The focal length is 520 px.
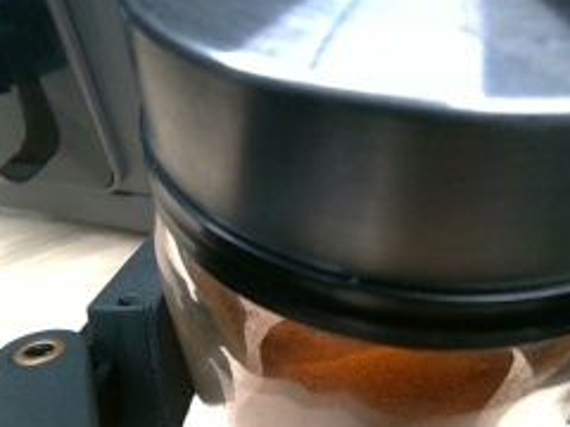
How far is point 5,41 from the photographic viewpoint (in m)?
0.176

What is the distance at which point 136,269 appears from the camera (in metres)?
0.085

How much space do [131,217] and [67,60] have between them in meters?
0.072

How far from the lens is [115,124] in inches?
7.56

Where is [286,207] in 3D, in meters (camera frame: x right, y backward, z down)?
(0.000, -0.048, -0.001)

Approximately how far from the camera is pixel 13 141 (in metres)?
0.197

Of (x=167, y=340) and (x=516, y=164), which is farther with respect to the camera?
(x=167, y=340)

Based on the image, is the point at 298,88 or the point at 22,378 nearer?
the point at 298,88

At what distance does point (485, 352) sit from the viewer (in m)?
0.052

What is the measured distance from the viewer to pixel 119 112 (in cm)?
18.9

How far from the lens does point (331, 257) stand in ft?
0.162

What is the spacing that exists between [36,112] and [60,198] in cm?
4.9

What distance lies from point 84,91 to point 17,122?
0.103 ft

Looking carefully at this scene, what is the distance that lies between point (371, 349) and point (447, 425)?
0.055ft

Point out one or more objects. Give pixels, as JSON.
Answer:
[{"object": "clear jar", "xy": [414, 333]}]

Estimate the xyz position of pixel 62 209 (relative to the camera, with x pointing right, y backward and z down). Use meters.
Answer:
(-0.098, -0.235, -0.001)

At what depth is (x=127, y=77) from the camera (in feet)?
0.591
